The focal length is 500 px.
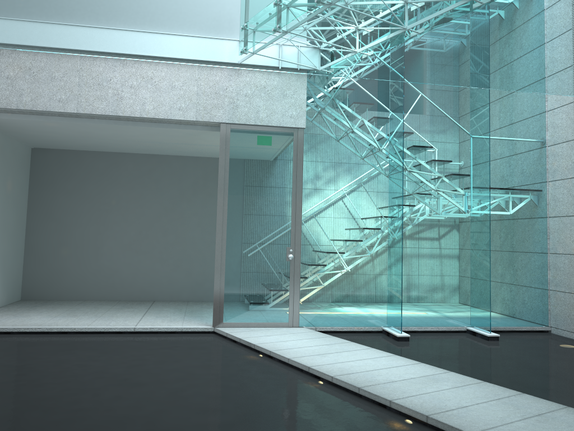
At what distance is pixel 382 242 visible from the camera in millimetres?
5256

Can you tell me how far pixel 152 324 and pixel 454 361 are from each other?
2.86m

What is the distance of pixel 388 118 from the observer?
5.37 metres

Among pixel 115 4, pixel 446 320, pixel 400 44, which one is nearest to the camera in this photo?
pixel 115 4

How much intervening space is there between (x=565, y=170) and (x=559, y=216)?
1.66 ft

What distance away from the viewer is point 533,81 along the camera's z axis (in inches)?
87.6

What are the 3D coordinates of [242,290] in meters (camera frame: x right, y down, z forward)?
(-0.45, 0.93, 4.98)

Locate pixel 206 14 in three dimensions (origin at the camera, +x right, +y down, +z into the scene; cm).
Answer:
(-33, -74, 200)

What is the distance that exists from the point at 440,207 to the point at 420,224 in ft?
0.99

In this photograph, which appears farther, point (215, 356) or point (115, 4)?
point (215, 356)

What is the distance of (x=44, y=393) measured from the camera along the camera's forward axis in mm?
2933

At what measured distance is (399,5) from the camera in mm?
2143

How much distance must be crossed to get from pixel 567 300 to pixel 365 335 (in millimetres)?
2209

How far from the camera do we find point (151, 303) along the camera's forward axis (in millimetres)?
6492

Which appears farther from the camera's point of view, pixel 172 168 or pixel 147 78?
pixel 172 168

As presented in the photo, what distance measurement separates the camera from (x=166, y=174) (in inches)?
271

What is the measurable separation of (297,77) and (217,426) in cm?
365

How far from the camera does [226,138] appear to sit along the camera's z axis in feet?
16.6

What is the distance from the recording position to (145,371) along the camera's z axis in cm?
346

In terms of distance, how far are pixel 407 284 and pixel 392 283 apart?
0.27 metres

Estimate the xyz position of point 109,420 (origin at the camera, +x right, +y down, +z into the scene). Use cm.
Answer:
(-91, 114, 254)

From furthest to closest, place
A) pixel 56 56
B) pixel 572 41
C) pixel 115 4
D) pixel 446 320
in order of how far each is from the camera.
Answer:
pixel 446 320 > pixel 56 56 > pixel 572 41 > pixel 115 4

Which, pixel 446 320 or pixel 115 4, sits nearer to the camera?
pixel 115 4
